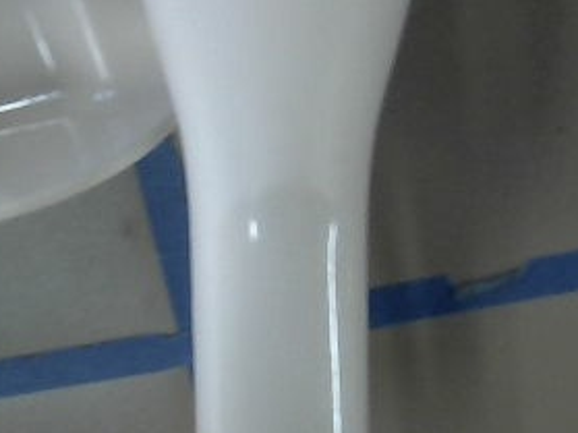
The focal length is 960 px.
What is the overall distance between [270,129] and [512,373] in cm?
12.7

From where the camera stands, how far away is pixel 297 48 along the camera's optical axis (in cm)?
11.5

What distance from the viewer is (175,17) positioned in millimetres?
119

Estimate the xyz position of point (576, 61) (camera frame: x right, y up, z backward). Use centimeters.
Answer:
(5.6, 3.0, -19.4)

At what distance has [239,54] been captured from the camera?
0.379 feet

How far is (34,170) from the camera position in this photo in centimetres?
18.2

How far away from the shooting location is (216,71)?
0.117 meters

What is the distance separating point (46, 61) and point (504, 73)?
8.9 centimetres

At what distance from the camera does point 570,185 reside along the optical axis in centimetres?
20.4

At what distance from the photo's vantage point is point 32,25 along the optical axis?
17.5cm

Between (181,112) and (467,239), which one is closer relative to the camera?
(181,112)

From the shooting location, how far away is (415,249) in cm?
20.7

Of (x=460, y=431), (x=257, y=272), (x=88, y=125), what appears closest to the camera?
(x=257, y=272)

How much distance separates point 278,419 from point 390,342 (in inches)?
3.94

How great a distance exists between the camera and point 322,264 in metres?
0.119

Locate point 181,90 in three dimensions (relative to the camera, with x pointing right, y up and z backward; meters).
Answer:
(-0.014, 0.016, -0.122)

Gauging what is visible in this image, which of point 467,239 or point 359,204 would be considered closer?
point 359,204

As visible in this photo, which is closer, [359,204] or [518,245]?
[359,204]

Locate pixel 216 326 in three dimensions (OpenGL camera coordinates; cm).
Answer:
(-0.9, -1.4, -12.1)

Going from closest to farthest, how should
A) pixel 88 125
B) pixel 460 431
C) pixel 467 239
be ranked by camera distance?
pixel 88 125 < pixel 467 239 < pixel 460 431

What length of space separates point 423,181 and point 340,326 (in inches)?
3.39
